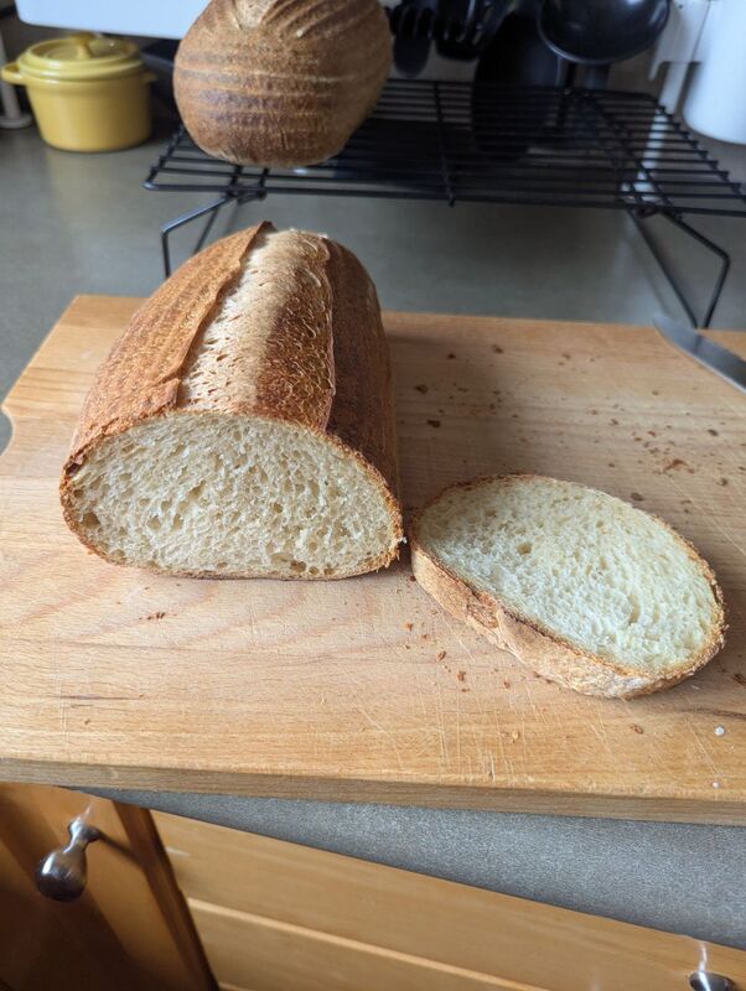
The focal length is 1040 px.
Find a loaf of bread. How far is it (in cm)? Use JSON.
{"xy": [244, 421], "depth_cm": 38.8}
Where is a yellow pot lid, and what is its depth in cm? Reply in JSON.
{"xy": [81, 58], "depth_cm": 76.1}
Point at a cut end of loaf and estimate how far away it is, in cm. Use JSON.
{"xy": [231, 501], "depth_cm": 40.7}
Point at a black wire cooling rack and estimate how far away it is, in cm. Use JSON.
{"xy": [492, 159], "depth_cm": 63.6}
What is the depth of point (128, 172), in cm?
81.3
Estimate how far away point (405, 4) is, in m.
0.695
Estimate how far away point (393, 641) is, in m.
0.406
